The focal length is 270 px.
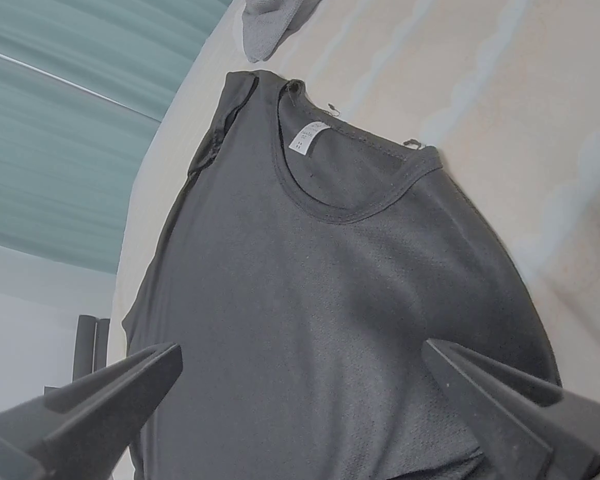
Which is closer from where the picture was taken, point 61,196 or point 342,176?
point 342,176

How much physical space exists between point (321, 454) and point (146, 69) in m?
1.704

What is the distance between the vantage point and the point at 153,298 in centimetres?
41.8

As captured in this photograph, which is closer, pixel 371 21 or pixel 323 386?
pixel 323 386

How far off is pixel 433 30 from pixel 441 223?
137mm

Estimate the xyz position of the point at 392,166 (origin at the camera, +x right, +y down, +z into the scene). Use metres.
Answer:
(0.051, -0.039, 0.138)

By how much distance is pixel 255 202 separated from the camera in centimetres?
24.3

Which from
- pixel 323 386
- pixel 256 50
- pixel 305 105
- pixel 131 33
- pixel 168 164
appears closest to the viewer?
pixel 323 386

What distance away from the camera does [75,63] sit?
3.208 feet

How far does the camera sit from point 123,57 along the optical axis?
1.066 m

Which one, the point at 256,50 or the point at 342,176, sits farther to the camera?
the point at 256,50

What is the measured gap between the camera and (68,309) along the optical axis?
1.802 meters

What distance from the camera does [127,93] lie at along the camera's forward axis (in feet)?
3.997

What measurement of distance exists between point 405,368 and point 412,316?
2.4cm

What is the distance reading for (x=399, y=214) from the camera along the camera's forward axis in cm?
13.1

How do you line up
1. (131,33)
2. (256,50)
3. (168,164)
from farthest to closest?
(131,33), (168,164), (256,50)

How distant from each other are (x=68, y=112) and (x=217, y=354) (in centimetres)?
180.3

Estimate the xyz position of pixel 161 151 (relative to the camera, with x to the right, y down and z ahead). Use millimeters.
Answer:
(-483, -299, 827)

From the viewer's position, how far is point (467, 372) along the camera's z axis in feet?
0.217

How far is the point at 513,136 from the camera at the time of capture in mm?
98

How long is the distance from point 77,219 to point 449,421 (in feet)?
7.952

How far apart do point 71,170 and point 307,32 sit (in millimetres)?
1956

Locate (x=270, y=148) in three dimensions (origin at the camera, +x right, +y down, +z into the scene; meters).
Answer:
(-0.029, -0.087, 0.247)
